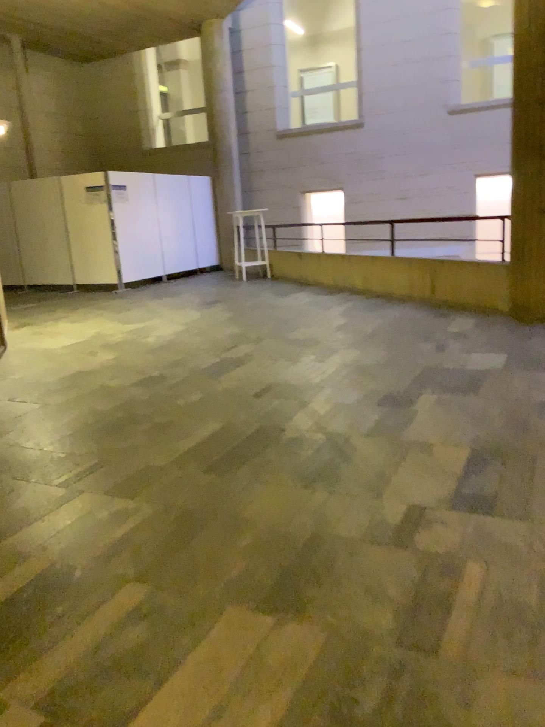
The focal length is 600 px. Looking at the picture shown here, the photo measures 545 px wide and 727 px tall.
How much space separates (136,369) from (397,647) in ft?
10.9

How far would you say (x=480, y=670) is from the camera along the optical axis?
140 cm

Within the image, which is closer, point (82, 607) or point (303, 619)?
point (303, 619)

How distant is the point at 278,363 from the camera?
14.2 feet

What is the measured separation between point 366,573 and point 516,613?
421mm

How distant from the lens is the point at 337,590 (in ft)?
5.68

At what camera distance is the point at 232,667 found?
57.5 inches

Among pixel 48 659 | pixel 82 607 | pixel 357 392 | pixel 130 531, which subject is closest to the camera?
pixel 48 659

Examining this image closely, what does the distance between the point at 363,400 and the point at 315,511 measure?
4.27ft

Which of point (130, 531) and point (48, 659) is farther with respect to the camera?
point (130, 531)

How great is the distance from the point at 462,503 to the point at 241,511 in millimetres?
809

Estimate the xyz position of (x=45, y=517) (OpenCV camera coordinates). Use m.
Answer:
(-0.86, 0.62, 2.30)

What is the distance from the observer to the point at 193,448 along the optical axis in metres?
2.90

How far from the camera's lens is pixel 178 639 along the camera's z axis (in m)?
1.57

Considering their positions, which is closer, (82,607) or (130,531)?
(82,607)

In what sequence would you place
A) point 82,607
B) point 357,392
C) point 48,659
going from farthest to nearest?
point 357,392, point 82,607, point 48,659

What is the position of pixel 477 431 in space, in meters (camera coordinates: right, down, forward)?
(0.97, 0.36, 2.84)

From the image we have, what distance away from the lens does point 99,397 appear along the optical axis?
3.86 meters

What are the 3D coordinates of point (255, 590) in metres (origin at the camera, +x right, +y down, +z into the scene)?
(-0.05, 0.69, 1.76)

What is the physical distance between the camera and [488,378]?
3.70m

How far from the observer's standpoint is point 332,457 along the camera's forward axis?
8.81ft

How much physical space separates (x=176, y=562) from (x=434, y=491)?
3.29 feet

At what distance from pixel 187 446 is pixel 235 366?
1449mm
